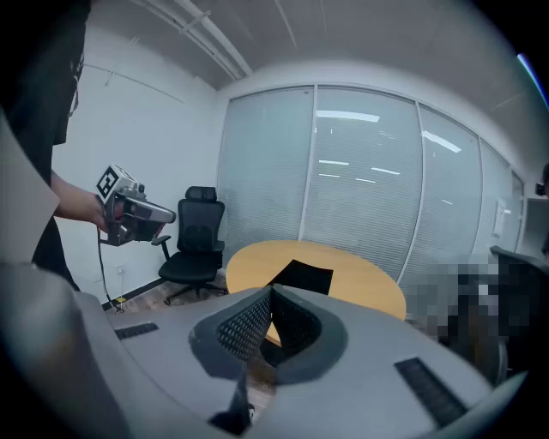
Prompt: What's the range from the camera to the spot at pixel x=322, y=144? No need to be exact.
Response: The depth is 103cm.

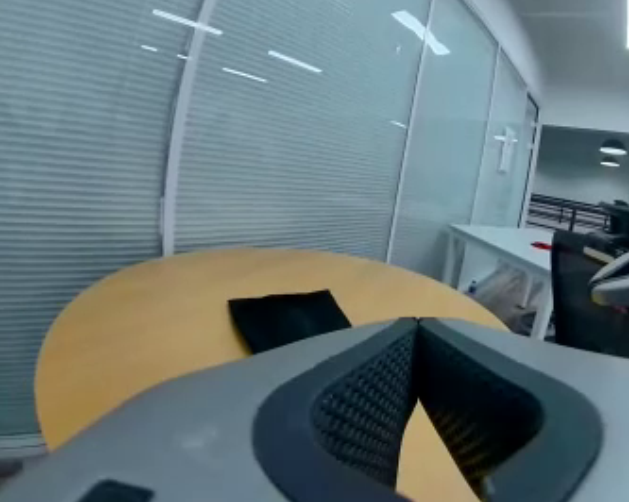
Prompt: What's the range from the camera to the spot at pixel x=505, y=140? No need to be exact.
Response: The depth is 225cm.

